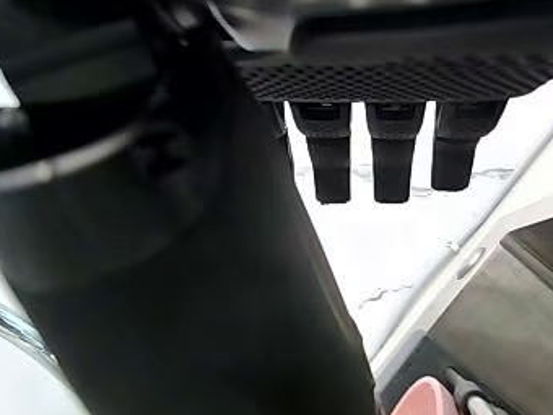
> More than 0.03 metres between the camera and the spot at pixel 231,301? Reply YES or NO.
YES.
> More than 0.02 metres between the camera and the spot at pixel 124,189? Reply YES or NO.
YES.
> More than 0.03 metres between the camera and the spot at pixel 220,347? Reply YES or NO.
YES.
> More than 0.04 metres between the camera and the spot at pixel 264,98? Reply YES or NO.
YES.
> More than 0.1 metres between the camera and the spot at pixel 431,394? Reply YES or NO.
YES.
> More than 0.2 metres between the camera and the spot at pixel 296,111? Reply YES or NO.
NO.
